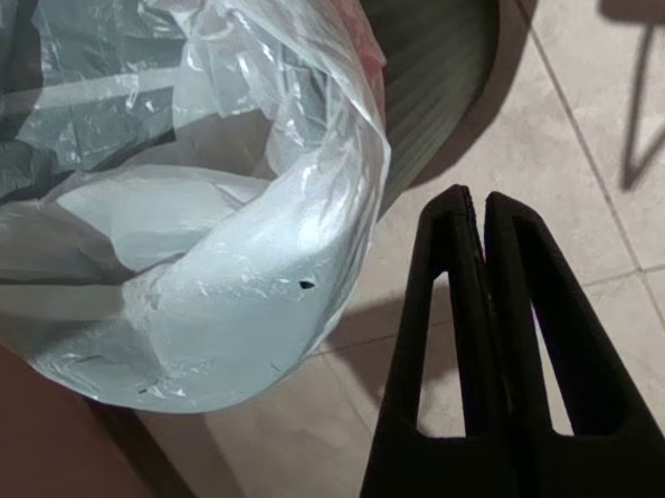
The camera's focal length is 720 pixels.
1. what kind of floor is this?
light beige tiles
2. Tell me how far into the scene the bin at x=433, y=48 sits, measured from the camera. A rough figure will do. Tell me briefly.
Roughly 0.36 m.
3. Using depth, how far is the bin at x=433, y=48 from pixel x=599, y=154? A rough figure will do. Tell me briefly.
~0.16 m
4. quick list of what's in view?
bin with a whitish plastic liner, black gripper fingers, tiled floor
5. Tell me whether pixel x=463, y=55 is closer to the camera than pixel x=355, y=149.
No.
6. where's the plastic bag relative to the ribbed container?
The bag is lining the container, with its edge folded over the rim.
